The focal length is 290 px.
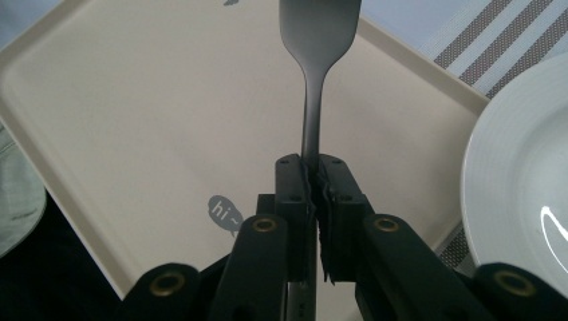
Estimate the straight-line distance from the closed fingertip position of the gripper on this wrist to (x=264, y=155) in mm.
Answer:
111

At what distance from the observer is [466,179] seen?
0.17m

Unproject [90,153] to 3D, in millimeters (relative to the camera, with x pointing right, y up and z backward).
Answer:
(-160, 6, -240)

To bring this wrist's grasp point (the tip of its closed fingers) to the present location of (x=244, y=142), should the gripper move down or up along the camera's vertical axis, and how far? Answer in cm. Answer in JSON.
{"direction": "up", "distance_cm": 2.0}

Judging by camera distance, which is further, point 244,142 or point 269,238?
point 244,142

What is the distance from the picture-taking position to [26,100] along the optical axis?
265mm

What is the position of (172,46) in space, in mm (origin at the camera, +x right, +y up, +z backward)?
(-100, 103, -262)

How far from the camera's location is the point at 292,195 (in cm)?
8.0

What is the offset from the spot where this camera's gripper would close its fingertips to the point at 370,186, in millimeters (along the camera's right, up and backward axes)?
(52, -12, -92)

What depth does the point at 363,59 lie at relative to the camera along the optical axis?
233 mm

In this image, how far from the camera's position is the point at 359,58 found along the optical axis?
0.767 ft

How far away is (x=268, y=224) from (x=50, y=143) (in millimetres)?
265

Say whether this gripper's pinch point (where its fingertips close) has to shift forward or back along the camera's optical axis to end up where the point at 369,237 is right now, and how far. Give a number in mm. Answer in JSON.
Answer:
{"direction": "back", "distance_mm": 45}

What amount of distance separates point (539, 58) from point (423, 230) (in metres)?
0.16

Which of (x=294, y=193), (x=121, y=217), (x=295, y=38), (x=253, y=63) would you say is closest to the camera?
(x=294, y=193)

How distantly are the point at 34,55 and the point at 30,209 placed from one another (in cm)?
16.3

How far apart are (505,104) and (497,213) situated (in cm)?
6.7

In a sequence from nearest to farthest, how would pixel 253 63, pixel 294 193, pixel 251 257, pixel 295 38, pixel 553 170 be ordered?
1. pixel 251 257
2. pixel 294 193
3. pixel 295 38
4. pixel 553 170
5. pixel 253 63

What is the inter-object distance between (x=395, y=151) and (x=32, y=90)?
0.32 metres

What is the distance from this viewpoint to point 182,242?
0.21 meters

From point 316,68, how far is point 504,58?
0.656 ft

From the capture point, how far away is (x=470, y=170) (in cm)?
16.7

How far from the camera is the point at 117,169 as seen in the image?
232 mm

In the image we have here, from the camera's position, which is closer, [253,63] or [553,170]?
[553,170]

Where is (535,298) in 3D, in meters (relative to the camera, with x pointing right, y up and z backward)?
(0.044, -0.025, -0.051)

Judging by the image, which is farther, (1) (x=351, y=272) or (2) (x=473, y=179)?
(2) (x=473, y=179)

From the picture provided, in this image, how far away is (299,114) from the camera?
22.7 centimetres
